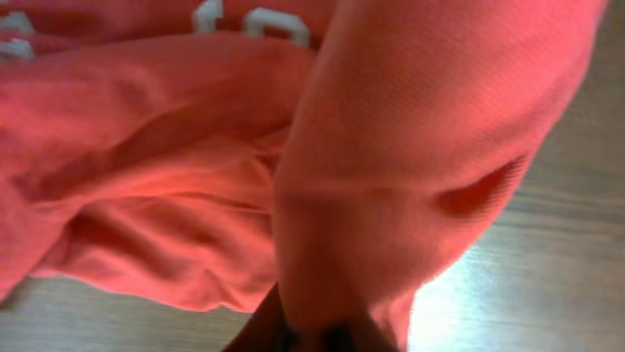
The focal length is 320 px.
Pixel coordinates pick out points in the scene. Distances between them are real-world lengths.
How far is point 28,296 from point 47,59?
5.39 inches

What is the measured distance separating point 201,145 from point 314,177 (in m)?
0.070

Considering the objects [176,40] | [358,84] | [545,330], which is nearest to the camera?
[358,84]

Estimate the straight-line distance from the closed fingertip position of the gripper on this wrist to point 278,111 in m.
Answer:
0.083

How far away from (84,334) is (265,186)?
15.1 cm

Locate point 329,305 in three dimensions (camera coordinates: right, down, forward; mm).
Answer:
(5, 30, 73)

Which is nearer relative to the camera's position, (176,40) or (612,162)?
(176,40)

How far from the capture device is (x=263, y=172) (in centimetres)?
15.1

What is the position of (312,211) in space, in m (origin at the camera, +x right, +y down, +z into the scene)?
(0.001, 0.011, 0.097)

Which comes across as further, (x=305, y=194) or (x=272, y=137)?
(x=272, y=137)

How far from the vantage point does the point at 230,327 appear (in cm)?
19.8

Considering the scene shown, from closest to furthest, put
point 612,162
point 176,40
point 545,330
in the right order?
point 176,40 → point 612,162 → point 545,330

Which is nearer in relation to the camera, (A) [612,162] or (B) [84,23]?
(B) [84,23]

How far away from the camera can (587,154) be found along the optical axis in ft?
0.601

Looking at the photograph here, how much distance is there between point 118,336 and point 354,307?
7.46 inches

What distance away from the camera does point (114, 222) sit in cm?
16.0

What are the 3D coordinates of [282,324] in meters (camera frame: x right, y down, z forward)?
(-0.006, 0.031, 0.066)

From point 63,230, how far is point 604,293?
0.333 metres

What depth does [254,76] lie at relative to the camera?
0.139m

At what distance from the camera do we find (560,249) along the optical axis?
20.2cm

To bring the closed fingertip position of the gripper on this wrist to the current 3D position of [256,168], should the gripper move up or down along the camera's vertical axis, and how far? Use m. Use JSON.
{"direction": "up", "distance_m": 0.038}

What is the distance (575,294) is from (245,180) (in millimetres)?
236

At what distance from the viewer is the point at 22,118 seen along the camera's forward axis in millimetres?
131

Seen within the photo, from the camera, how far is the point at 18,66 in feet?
0.424

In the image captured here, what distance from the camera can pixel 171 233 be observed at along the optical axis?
0.537 feet

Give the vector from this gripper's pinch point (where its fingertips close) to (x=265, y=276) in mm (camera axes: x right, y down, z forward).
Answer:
(-24, 19, 76)

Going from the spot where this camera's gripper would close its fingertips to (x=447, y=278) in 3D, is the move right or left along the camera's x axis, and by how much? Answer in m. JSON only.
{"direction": "right", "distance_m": 0.088}
